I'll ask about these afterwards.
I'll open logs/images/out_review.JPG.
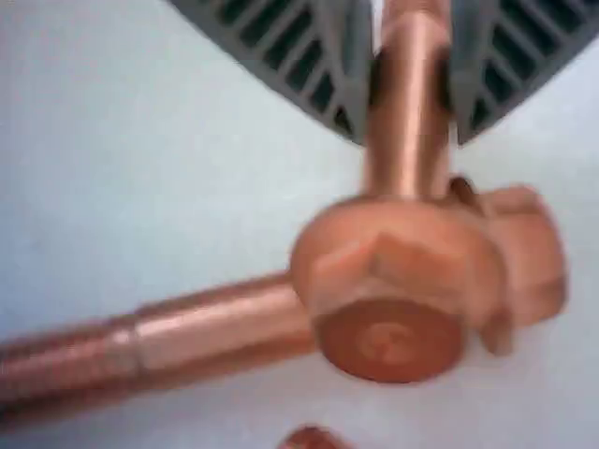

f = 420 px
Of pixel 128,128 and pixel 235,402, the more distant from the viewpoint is pixel 235,402.
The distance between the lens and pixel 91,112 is 12.4 cm.
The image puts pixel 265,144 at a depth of 12.7 cm.
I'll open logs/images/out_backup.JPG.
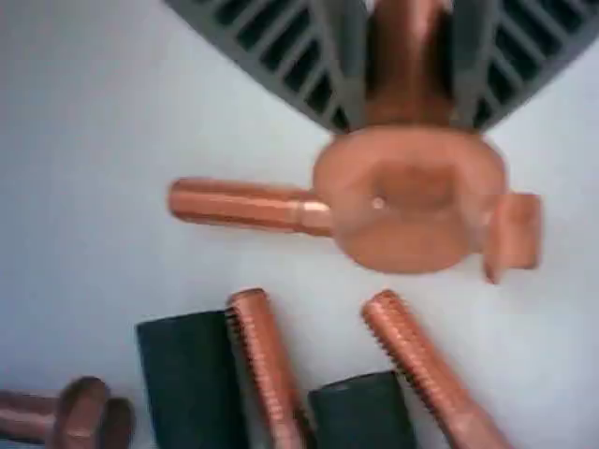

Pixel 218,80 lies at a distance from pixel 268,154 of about 4.2 cm.
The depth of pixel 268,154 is 20.4 cm.
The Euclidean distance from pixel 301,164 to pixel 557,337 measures 15.9 cm.
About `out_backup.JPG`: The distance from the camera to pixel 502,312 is 21.6 cm.
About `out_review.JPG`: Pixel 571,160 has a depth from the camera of 12.6 cm.
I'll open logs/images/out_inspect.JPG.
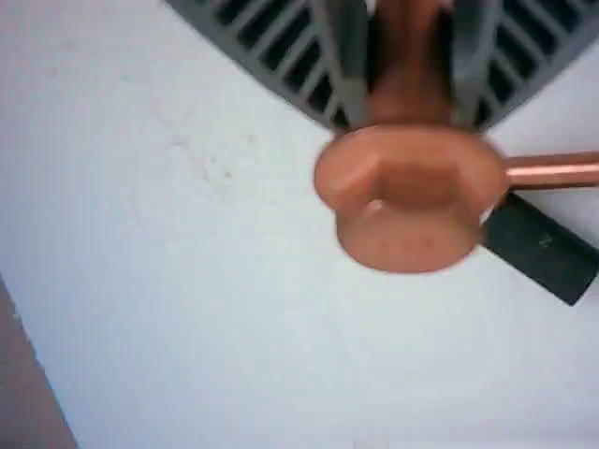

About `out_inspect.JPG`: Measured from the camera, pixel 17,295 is 23.3 cm away.
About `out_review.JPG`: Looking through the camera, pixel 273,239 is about 14.2 cm away.
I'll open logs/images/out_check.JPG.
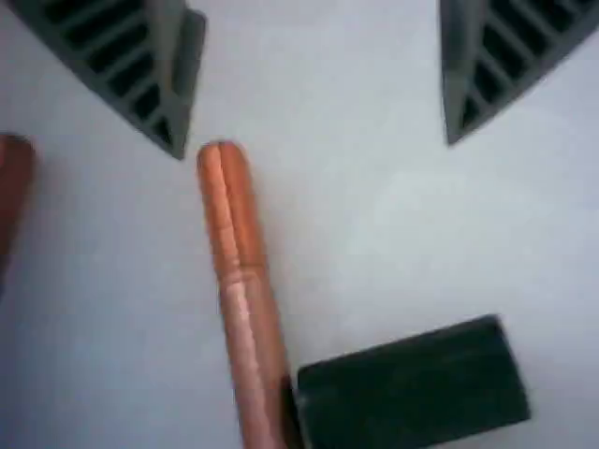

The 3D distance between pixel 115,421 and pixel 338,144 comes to 17.1 cm.
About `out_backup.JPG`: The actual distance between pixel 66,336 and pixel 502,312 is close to 21.0 cm.
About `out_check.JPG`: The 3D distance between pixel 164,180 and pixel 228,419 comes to 12.1 cm.
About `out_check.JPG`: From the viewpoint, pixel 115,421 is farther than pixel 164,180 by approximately 2.8 cm.
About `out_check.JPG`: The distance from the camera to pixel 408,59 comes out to 17.1 cm.
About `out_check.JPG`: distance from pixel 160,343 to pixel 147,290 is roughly 2.7 cm
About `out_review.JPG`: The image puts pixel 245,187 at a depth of 13.3 cm.
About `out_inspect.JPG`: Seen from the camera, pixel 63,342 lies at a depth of 23.1 cm.
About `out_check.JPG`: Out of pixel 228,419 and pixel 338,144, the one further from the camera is pixel 228,419.
